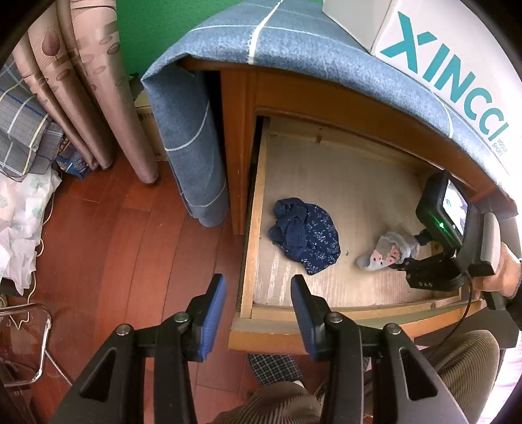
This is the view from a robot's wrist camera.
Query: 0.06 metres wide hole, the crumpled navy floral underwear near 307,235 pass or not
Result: no
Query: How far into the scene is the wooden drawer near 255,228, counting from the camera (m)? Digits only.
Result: 0.201
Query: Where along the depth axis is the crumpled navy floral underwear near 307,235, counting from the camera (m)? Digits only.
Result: 0.243
